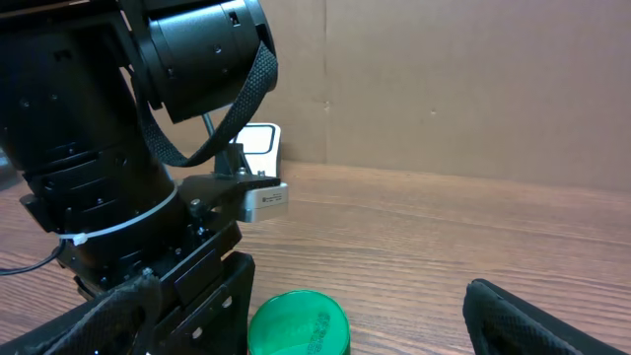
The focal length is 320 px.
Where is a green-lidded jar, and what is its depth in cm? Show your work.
Position in the image: (299, 324)
Endpoints: (251, 322), (348, 322)
Span in pixels = 348 - 251 = 97 px
True span ≈ 6.3 cm
Depth = focal length · true span / span in pixels = 320 · 6.3 / 97 = 20.8 cm
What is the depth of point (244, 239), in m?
0.431
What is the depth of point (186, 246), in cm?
16.6
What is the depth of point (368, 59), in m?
0.559
